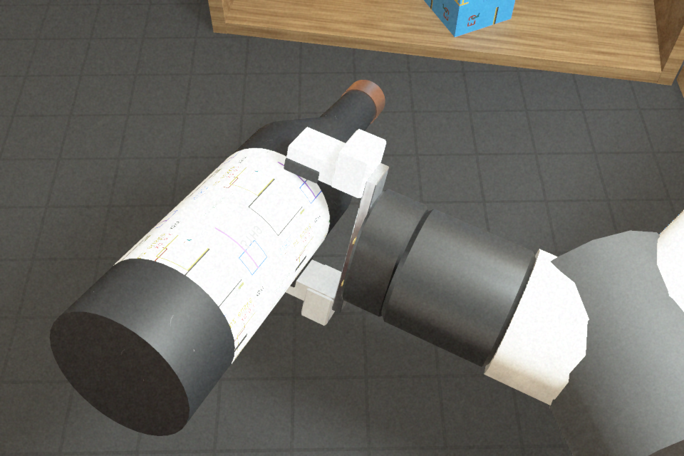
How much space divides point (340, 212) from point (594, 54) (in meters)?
0.40

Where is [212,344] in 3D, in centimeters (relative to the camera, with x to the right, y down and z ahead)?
(-5.9, 5.3, 34.5)

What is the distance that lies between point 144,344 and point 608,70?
0.57 m

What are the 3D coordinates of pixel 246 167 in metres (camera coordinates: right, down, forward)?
(-0.053, -0.034, 0.418)

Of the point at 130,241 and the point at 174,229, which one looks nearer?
the point at 174,229

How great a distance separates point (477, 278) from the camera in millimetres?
397

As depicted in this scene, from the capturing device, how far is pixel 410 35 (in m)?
0.75

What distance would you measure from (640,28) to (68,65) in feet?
1.87

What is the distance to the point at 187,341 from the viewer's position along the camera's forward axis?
333 millimetres

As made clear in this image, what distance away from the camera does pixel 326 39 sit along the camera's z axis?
0.76 m

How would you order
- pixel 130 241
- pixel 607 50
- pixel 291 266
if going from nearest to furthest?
pixel 291 266, pixel 130 241, pixel 607 50

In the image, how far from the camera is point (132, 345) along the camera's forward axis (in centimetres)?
32.6

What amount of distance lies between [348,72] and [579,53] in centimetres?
22.5

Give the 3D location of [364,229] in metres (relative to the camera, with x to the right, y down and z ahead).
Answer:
(0.012, 0.001, 0.410)

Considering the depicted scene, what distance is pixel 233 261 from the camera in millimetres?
368

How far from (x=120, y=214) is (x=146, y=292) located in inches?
12.67

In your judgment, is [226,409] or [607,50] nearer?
[226,409]

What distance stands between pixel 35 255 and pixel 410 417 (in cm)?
32.9

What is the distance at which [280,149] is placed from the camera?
43.4 centimetres

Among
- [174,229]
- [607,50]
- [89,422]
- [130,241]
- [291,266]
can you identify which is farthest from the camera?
[607,50]

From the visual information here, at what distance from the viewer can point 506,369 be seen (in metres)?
0.40

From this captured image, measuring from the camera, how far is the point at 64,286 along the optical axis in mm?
599
